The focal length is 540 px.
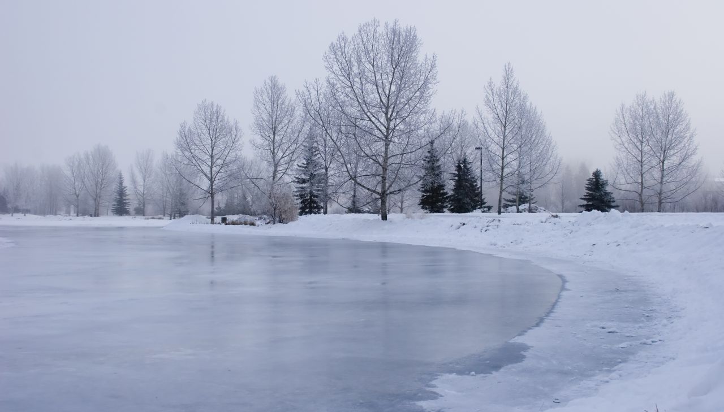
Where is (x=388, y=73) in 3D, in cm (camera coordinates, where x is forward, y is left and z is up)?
(3262, -161, 795)

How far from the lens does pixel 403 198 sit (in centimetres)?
5812

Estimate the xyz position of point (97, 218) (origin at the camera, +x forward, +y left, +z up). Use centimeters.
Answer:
(7531, 3665, -172)

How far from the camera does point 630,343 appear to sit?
608cm

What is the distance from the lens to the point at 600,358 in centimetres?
552

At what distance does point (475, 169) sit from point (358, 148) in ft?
90.1

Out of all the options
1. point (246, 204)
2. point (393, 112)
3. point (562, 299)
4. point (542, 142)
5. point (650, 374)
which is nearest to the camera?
point (650, 374)

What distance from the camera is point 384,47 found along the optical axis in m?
32.7

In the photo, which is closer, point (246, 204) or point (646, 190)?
point (646, 190)

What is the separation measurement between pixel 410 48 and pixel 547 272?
22.2 metres

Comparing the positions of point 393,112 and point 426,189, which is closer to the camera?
point 393,112

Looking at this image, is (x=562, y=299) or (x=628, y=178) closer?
(x=562, y=299)

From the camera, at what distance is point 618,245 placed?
16750 millimetres

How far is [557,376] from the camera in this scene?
4902 millimetres

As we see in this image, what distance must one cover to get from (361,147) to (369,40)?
21.2 feet

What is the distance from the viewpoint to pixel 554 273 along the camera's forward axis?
13.0 m

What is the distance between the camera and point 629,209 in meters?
62.5

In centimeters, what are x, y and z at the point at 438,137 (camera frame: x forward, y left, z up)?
(3225, -451, 410)

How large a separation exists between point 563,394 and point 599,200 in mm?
48270

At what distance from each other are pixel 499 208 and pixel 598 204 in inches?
500

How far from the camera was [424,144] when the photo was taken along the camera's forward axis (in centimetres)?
3281

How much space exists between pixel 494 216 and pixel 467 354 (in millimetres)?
23564

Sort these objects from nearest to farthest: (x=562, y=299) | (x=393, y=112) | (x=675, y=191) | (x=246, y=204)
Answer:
1. (x=562, y=299)
2. (x=393, y=112)
3. (x=675, y=191)
4. (x=246, y=204)
